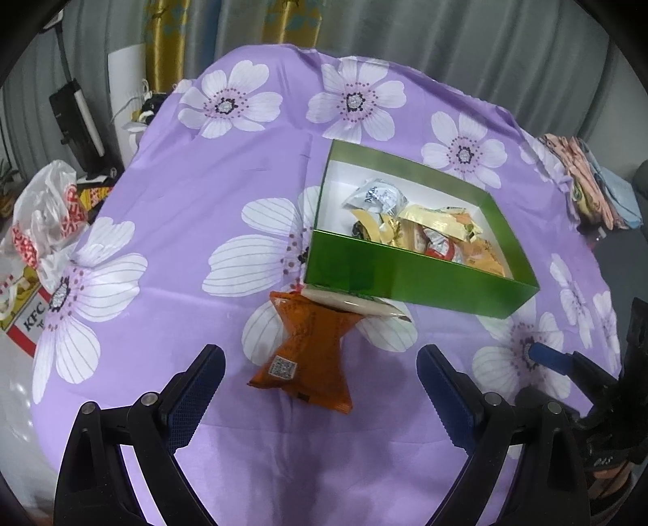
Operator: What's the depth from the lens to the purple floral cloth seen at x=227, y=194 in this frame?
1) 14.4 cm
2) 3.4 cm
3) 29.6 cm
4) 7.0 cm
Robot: 3
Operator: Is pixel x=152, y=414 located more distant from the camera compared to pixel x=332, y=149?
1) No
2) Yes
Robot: 1
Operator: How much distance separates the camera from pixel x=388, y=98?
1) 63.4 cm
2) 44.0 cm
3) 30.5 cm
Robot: 2
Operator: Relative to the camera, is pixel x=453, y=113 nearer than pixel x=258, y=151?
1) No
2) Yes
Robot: 1
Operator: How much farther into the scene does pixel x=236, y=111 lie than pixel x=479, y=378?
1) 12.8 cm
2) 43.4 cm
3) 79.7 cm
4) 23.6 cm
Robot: 4
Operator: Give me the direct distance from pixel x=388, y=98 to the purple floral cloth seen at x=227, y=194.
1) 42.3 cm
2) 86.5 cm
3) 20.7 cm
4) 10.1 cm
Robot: 1
